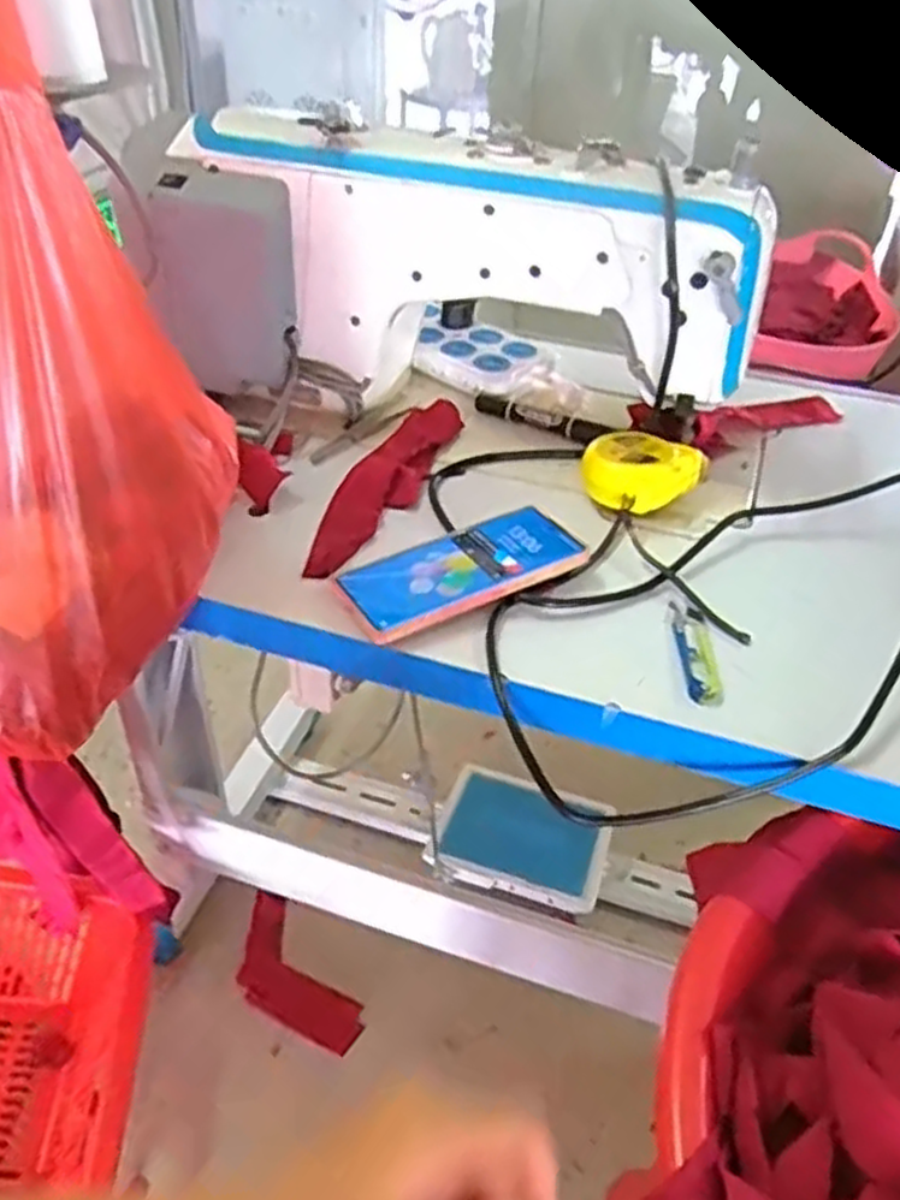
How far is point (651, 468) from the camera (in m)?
0.690
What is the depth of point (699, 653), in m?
0.583
